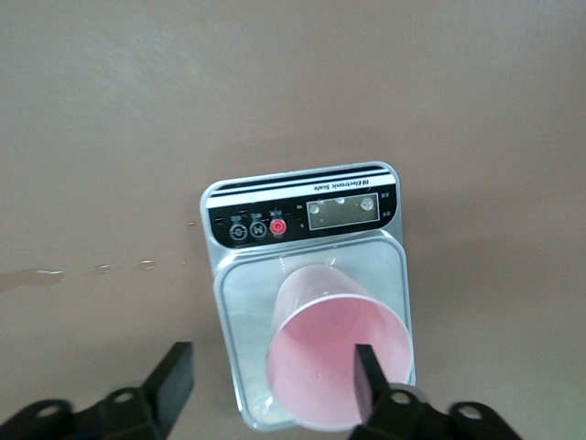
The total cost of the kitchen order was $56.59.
### From the camera's point of view, which is nearer: point (238, 159) or point (321, 277)?
point (321, 277)

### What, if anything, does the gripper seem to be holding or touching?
The gripper's jaws are open and not gripping anything, though the right jaw reaches over the opening of a pink cup.

### Which is closer to the camera if you compare point (177, 34) and point (213, 345)?
point (177, 34)

### depth from camera for the small scale at (302, 215)
roughly 26.6 centimetres

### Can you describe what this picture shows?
A pink cup sits on a silver digital scale with a black control panel, on a plain brownish surface with a few drops of liquid, while two black gripper jaws reach in from the bottom.

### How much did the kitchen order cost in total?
The kitchen order cost $56.59 in total.

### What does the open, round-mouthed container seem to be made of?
Plastic, by the look of it

